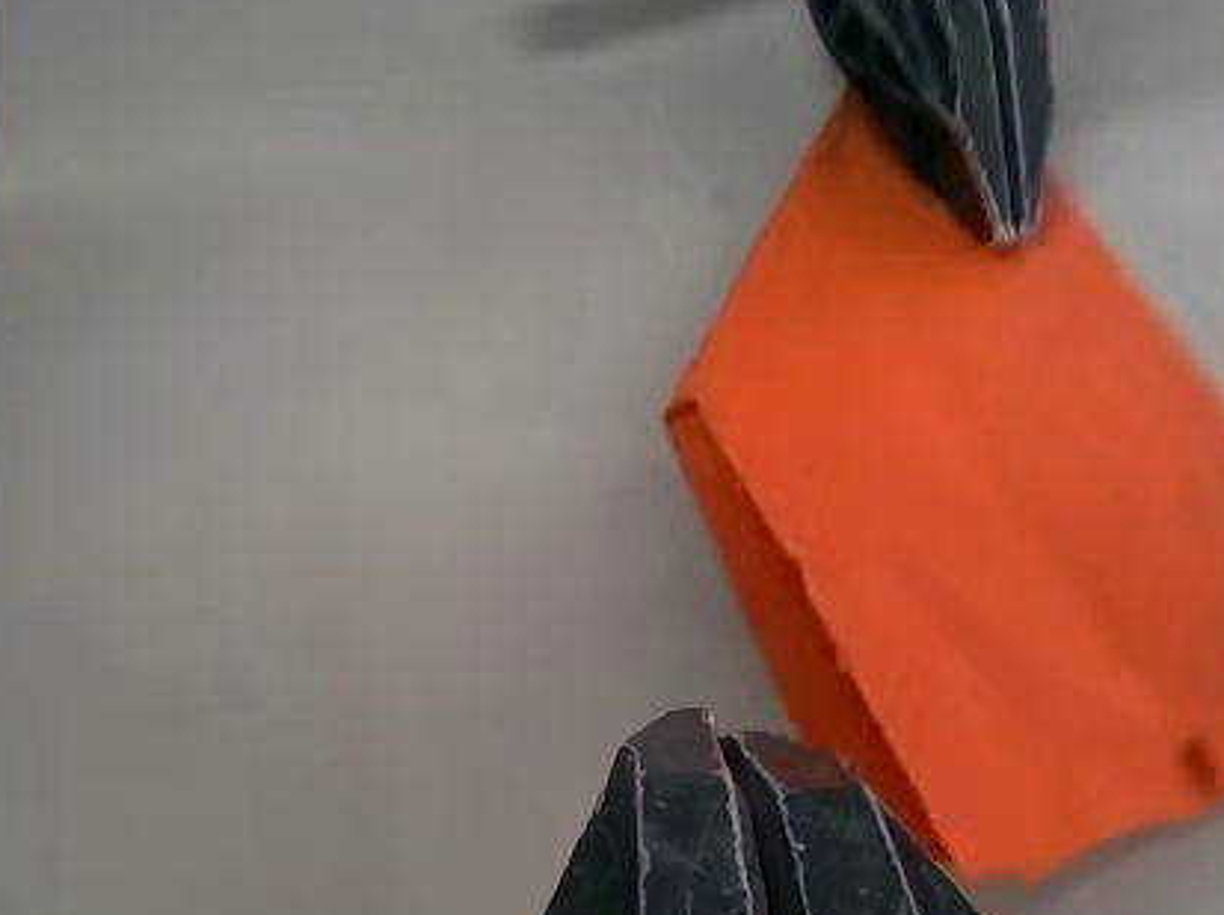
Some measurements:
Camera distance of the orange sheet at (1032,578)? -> 149 mm.
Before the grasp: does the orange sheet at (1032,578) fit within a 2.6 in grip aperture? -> No.
